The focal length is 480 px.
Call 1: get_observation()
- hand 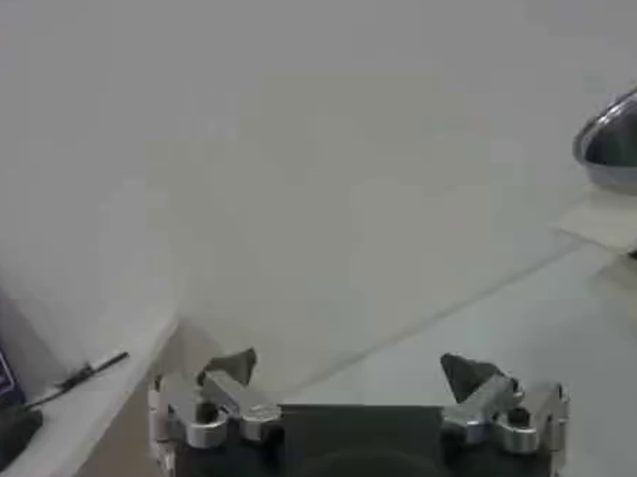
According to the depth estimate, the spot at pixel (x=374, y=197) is 673 mm from the camera.
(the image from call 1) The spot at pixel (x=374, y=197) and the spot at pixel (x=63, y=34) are 465 mm apart.
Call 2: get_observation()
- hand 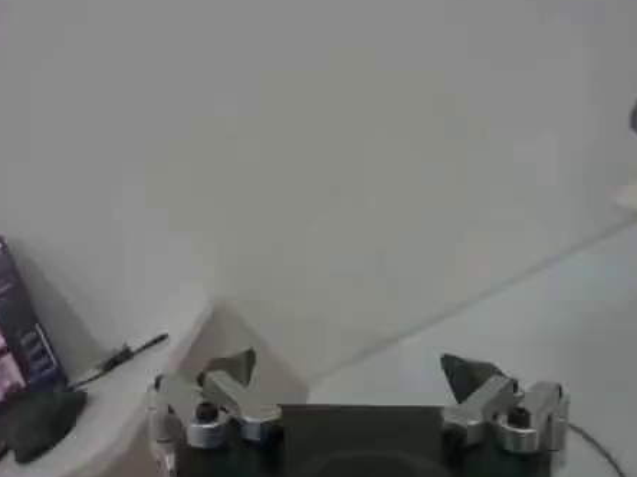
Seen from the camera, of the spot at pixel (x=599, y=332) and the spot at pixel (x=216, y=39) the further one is the spot at pixel (x=216, y=39).
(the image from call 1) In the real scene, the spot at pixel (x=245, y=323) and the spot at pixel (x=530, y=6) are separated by 589 mm, point to point.
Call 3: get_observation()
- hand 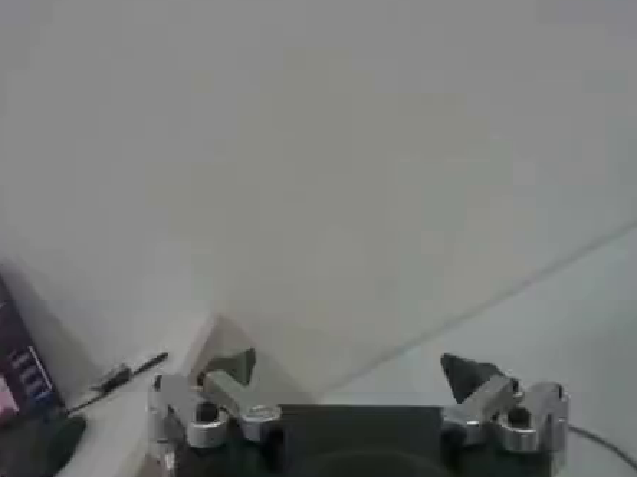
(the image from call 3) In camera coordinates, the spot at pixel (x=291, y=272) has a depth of 688 mm.
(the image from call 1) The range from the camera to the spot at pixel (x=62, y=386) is 645 mm.
